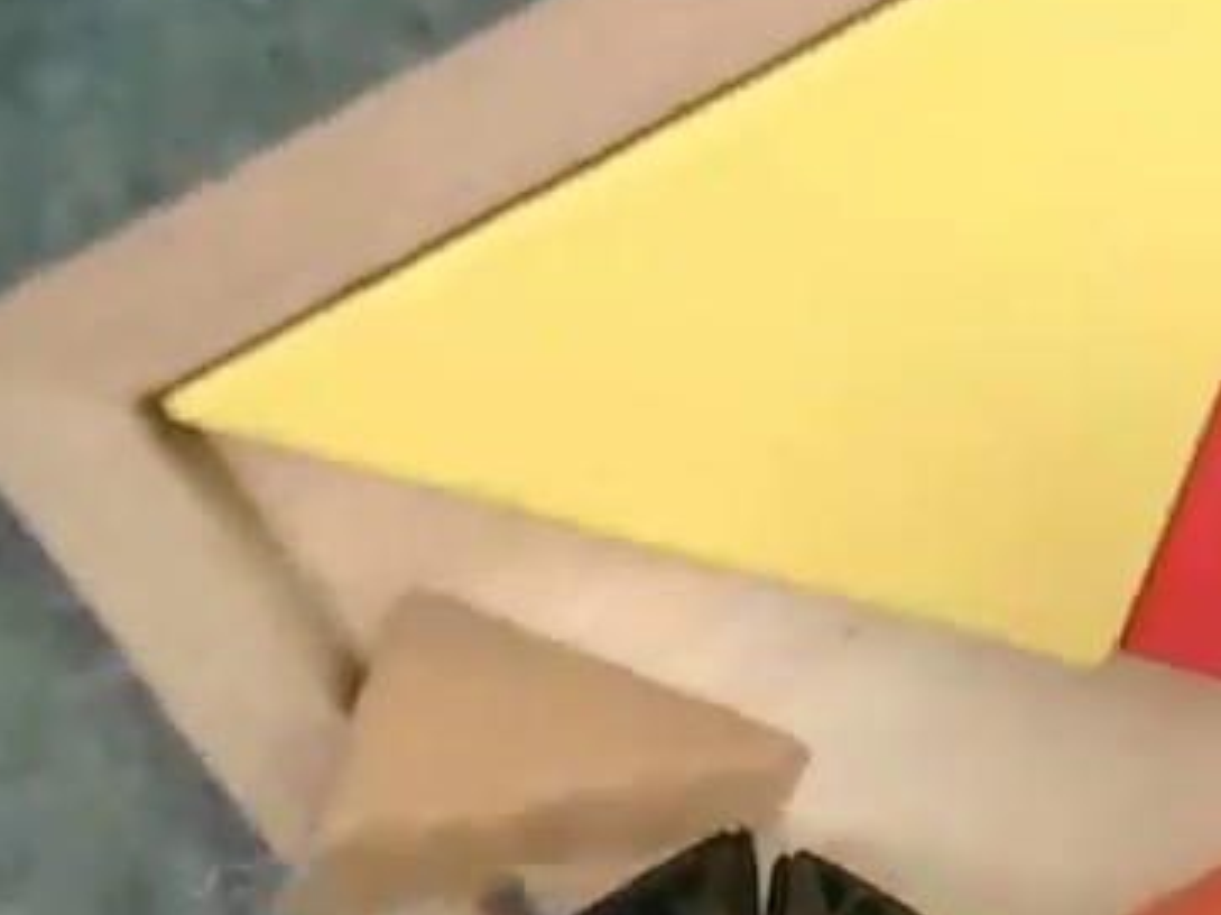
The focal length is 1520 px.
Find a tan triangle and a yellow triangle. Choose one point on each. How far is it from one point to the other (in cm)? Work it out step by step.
Tan triangle: at (506, 751), depth ≈ 12.0 cm
Yellow triangle: at (882, 331), depth ≈ 11.2 cm
Offset across the image ≈ 4.3 cm
Depth offset = 12.0 - 11.2 = 0.8 cm
Total distance = √(offset across the image² + depth offset²) = √(4.3² + 0.8²) = 4.4 cm
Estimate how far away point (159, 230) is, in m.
0.103
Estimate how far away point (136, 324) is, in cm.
10.4
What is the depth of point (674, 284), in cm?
10.7
